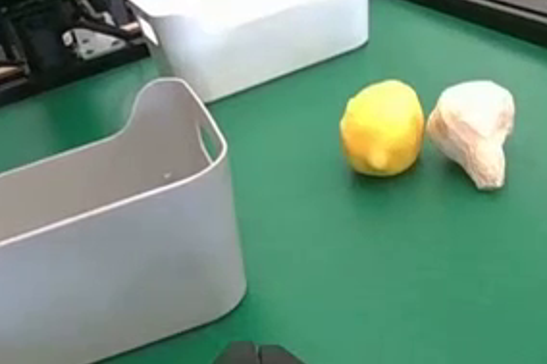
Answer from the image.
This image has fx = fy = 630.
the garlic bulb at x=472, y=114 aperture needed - 40 mm
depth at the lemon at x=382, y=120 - 348 mm
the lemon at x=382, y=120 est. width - 46 mm
